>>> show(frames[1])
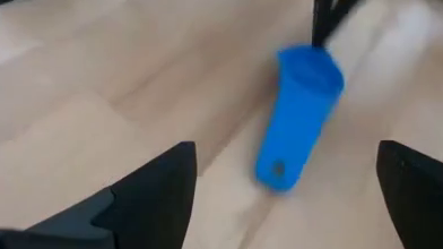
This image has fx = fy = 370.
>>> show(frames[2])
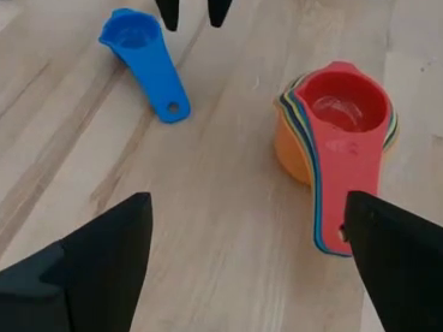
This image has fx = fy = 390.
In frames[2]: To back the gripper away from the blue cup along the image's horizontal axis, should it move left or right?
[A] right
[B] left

[A] right

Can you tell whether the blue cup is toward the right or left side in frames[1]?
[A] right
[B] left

[A] right

